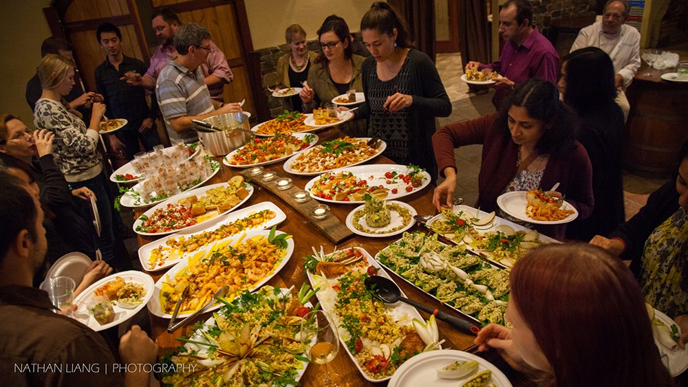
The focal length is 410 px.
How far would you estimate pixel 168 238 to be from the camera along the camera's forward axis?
2725 millimetres

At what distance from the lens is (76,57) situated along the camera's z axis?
23.9 feet

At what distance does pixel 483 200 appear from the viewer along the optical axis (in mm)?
3021

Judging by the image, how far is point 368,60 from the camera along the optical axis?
3836 millimetres

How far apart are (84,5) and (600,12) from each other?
35.2ft

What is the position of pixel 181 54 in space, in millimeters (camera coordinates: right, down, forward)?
(-1556, -1335, 3977)

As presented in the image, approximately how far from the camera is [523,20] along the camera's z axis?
4.79 meters

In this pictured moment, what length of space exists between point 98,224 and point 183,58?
1.82 meters

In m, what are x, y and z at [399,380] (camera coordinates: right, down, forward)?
(0.21, 0.69, 1.53)

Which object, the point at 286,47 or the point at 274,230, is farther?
the point at 286,47

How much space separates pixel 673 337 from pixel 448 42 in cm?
1204

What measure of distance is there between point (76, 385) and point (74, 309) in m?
0.84

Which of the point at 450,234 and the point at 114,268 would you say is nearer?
the point at 450,234

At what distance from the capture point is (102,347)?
4.79 feet

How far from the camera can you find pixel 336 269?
2.16 m

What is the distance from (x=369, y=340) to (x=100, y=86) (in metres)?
5.96

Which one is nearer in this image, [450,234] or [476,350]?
[476,350]

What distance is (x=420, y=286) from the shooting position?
6.57 ft

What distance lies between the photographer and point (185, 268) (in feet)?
7.79

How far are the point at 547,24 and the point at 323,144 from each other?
784 cm

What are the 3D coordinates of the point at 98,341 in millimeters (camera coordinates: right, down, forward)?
(-861, 520, 1450)

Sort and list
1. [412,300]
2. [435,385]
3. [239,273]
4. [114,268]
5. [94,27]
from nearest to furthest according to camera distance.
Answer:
[435,385]
[412,300]
[239,273]
[114,268]
[94,27]

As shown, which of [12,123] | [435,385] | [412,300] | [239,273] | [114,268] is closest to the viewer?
[435,385]
